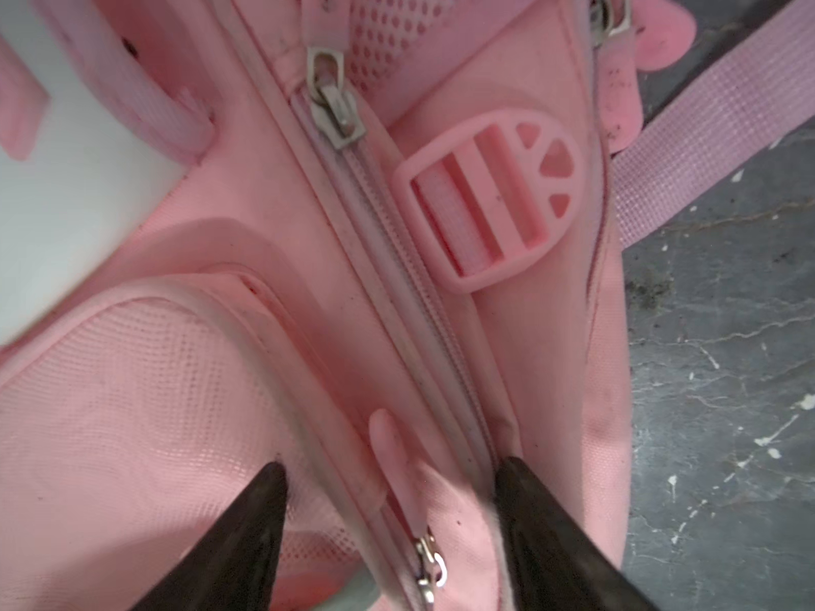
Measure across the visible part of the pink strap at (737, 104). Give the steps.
True span ≈ 2.6 cm
Opposite edges: (711, 67), (766, 145)
Apparent span = √((766 − 711)² + (145 − 67)²) = 95 px
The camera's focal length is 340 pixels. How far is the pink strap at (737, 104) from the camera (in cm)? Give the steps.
Distance = focal length × true span ÷ apparent span = 340 × 2.6 ÷ 95 = 9.3 cm
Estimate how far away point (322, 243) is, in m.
0.084
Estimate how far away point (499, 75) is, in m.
0.079
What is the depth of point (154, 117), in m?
0.074
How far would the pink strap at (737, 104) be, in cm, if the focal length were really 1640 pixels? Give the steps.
Distance = focal length × true span ÷ apparent span = 1640 × 2.6 ÷ 95 = 44.9 cm
